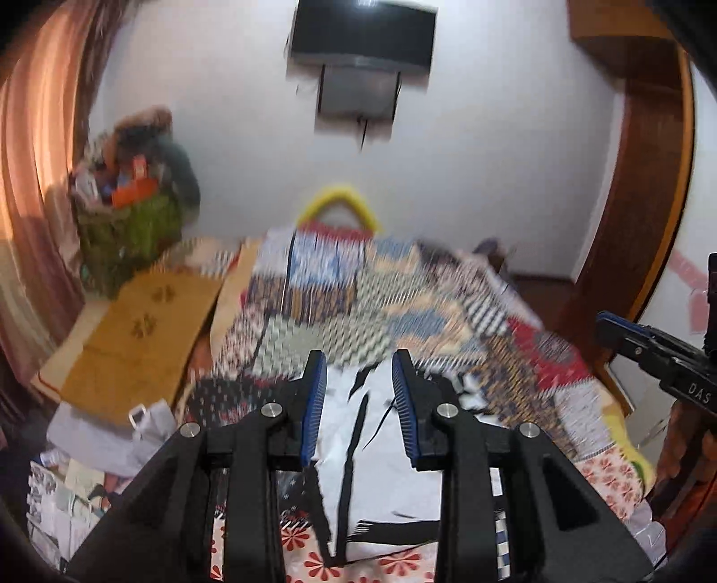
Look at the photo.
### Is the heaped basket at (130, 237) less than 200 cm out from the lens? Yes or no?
yes

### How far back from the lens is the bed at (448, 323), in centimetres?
~55.2 cm

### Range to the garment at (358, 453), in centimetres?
~28.8 cm

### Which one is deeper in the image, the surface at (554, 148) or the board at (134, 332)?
the surface at (554, 148)

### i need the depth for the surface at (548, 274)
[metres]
~2.007 m

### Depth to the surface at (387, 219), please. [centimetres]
~163.0 cm

